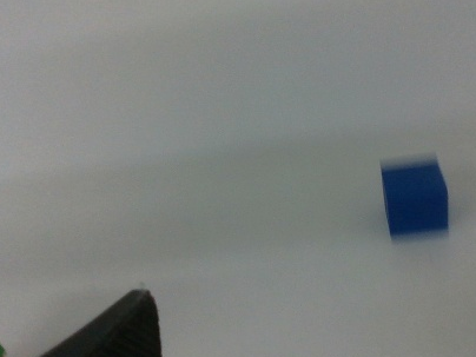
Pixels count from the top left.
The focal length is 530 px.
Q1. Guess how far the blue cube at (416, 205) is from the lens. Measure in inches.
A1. 17.5

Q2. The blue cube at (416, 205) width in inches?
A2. 2.0

